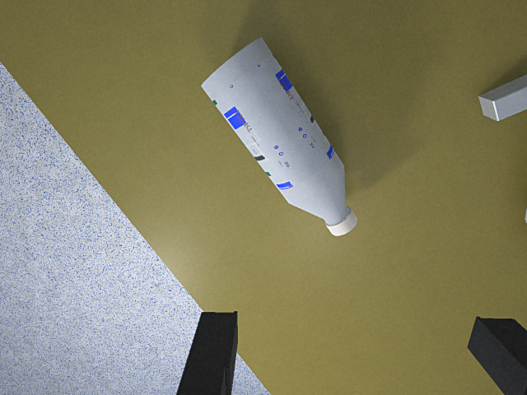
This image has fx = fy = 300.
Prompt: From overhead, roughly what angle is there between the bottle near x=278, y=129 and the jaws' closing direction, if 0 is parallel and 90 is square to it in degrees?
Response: 53

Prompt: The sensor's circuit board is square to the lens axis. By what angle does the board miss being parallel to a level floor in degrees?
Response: 29

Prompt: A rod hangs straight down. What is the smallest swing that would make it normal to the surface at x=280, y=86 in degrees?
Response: 55

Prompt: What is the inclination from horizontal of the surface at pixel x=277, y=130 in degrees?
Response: 13

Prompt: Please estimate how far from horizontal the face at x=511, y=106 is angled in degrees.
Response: 0

